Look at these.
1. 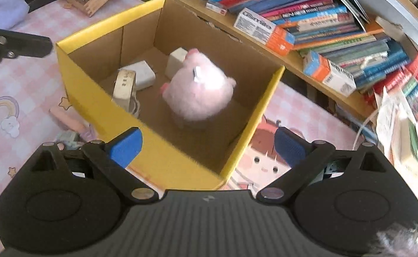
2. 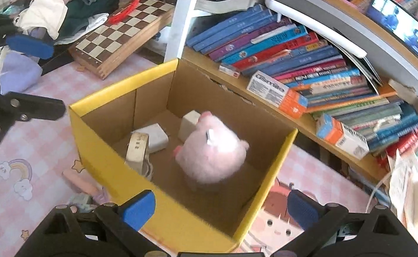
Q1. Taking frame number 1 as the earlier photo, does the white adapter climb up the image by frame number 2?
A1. no

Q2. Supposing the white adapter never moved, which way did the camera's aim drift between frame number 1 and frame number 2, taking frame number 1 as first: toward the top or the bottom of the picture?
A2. the top

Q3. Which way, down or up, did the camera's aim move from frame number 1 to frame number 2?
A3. up

